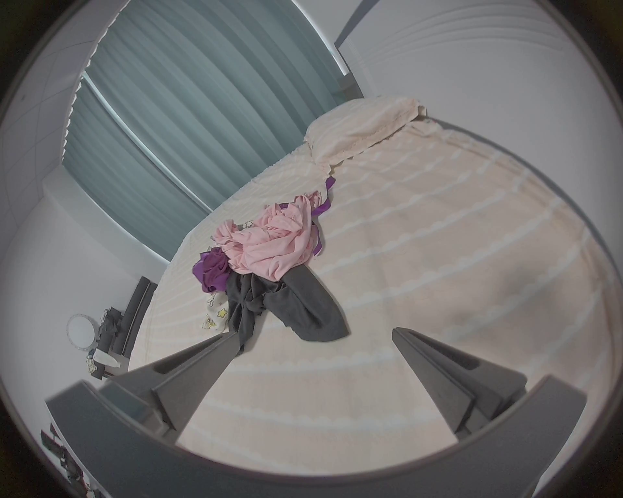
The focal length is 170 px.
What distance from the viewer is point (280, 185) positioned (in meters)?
0.70

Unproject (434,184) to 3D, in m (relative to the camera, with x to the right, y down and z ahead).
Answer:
(0.244, -0.127, 0.273)

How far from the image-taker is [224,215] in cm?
99.6

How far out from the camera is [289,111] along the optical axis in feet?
3.59

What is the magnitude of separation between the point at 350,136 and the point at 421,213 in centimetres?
37.9

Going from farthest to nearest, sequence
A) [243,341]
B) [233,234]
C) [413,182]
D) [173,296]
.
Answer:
[173,296]
[233,234]
[413,182]
[243,341]

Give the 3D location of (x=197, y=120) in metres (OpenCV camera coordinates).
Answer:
(-0.963, -1.089, 1.032)

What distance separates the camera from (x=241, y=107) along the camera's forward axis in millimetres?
1021

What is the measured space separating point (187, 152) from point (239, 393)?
184.3 cm

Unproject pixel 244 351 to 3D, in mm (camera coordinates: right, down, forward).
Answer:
(-130, 201, 286)

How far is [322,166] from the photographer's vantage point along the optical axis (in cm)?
52.5

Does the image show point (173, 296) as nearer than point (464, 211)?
No

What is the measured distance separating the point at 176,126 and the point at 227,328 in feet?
5.74

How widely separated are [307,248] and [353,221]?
109mm

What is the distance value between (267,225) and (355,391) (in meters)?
0.36

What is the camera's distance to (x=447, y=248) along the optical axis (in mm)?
202

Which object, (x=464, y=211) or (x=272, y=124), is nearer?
(x=464, y=211)

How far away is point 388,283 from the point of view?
0.738ft

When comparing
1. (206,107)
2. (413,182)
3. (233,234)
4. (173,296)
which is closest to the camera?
(413,182)

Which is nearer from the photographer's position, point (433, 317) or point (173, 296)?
point (433, 317)

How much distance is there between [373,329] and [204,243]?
1020 millimetres

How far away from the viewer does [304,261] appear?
331 mm

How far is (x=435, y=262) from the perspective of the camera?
7.95 inches
